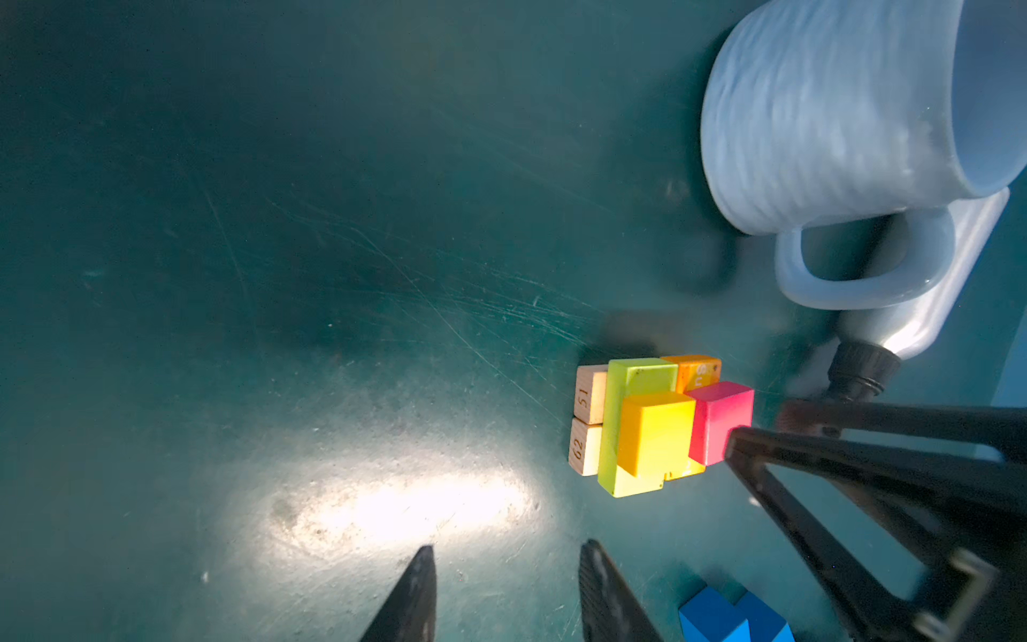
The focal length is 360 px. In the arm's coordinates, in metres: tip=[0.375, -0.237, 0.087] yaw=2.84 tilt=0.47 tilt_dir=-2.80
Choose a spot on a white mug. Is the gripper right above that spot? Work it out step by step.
White mug: at (864, 103)
Where the gripper would land: (440, 444)
Offset right in the image ≈ 0.136 m
Offset up in the image ≈ 0.124 m
Image right, in the arm's axes = (cos(yaw), sin(yaw)) = (cos(2.84), sin(2.84)) = (-0.955, 0.297)
Image up, in the arm's axes = (-sin(yaw), cos(yaw)) = (-0.297, -0.955)
Move = offset right * image right + offset up * image up = 0.136 * (-0.955, 0.297) + 0.124 * (-0.297, -0.955) = (-0.167, -0.078) m
New position = tip + move = (0.375, -0.237) + (-0.167, -0.078) = (0.208, -0.315) m
Distance to move = sqrt((-0.167)^2 + (-0.078)^2) = 0.184 m
Lined up (within 0.02 m)? 0.184 >= 0.02, so no
